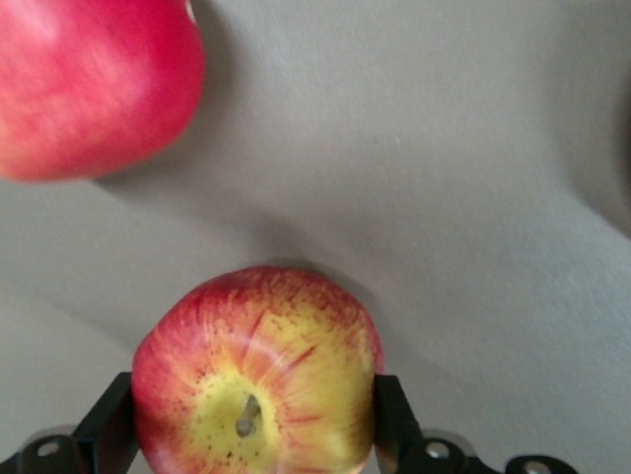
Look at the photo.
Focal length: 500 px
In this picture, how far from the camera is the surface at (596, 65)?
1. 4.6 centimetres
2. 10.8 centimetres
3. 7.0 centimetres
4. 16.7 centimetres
4
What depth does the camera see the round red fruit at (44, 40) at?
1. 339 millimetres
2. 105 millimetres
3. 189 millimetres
2
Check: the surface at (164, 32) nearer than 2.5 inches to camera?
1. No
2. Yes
1
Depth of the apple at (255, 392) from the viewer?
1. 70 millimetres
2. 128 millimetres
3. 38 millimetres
2
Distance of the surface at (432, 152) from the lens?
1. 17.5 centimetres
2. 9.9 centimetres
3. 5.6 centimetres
1
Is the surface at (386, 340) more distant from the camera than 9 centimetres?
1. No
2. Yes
2
